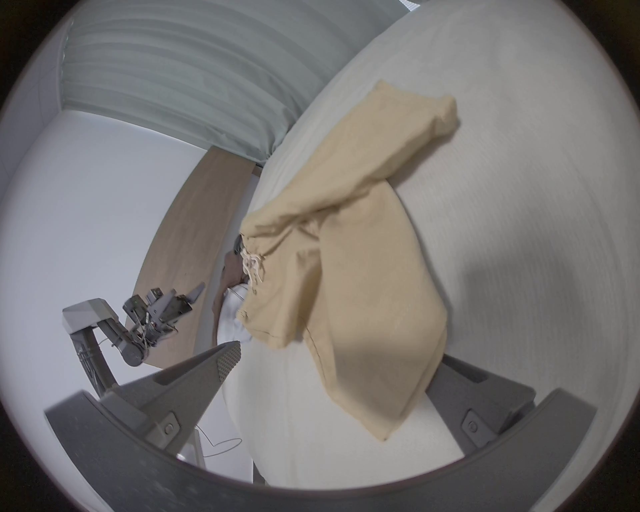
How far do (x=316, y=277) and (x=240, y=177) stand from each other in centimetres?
127.8

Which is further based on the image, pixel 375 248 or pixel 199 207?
pixel 199 207

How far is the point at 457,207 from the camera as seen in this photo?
8.9 cm

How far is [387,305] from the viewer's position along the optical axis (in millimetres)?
97

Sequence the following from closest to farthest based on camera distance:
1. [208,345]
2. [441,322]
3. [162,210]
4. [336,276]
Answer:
[441,322]
[336,276]
[208,345]
[162,210]

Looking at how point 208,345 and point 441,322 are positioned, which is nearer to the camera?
point 441,322

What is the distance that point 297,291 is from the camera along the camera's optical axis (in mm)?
179

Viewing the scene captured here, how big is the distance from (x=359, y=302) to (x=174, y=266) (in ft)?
3.415

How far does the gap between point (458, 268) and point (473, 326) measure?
3.3 cm

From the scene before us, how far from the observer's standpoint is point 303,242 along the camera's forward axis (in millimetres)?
193

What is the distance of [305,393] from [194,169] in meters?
1.398

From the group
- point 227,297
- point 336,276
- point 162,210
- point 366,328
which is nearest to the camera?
point 366,328

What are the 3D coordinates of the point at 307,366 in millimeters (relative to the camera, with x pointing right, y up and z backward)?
(-13, -116, -164)

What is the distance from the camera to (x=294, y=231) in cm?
23.6

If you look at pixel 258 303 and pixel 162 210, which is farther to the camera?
pixel 162 210

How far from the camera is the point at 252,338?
32.1cm

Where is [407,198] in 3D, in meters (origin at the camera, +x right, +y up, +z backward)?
(0.070, 0.046, -0.125)

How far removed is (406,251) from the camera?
100 millimetres

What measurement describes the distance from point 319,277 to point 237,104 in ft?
4.323

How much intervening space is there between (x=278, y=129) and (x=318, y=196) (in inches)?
47.99

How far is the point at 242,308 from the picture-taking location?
0.358 meters

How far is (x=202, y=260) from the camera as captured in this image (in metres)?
0.862

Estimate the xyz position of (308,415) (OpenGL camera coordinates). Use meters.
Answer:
(-0.011, -0.158, -0.134)
